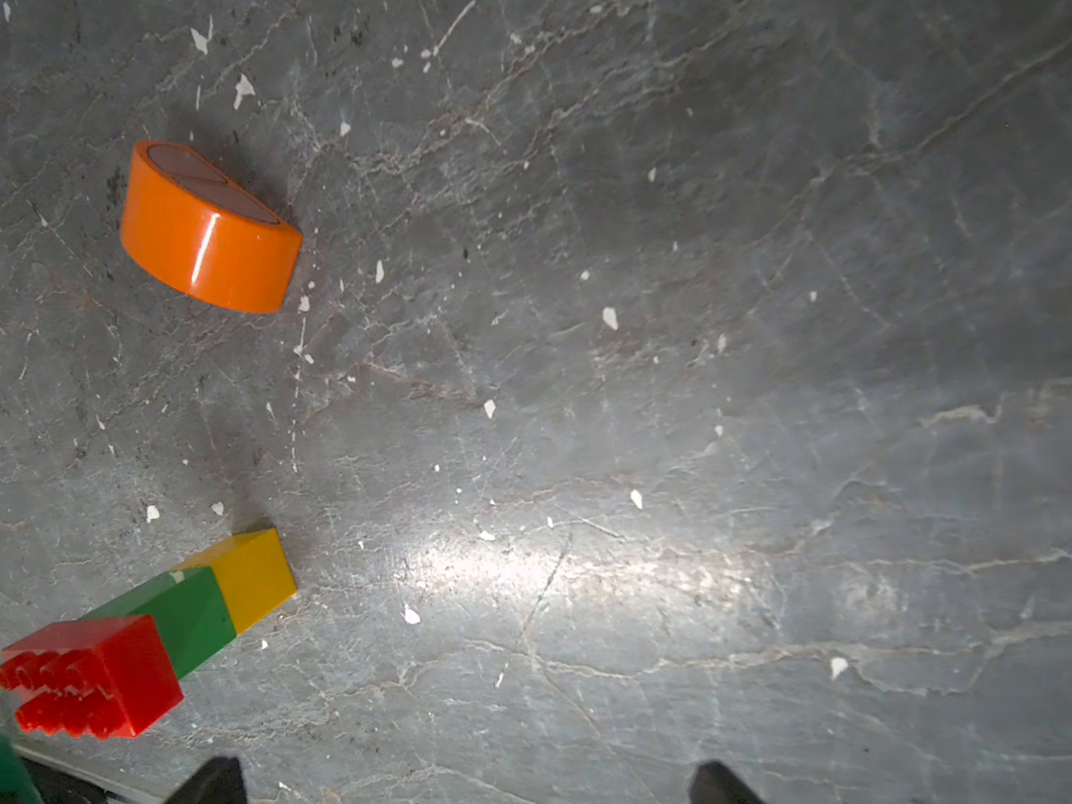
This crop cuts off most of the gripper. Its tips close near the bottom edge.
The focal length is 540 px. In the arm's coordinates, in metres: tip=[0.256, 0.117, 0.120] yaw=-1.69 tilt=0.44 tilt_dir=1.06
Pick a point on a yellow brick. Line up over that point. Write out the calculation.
Yellow brick: at (246, 561)
Spot straight below the gripper: (602, 537)
Error right in the picture ≈ -0.152 m
Error up in the picture ≈ -0.028 m
Picture right, in the arm's axes = (cos(yaw), sin(yaw)) = (cos(-1.69), sin(-1.69)) = (-0.119, -0.993)
Picture up, in the arm's axes = (-sin(yaw), cos(yaw)) = (0.993, -0.119)
Move = error right × picture right + error up × picture up = -0.152 × (-0.119, -0.993) + (-0.028) × (0.993, -0.119) = (-0.010, 0.154) m
Goal = tip + move = (0.256, 0.117) + (-0.010, 0.154) = (0.246, 0.271) m
Length of the move = √((-0.010)² + 0.154²) = 0.154 m
Lined up before the move (within 0.02 m)? 0.154 ≥ 0.02, so no
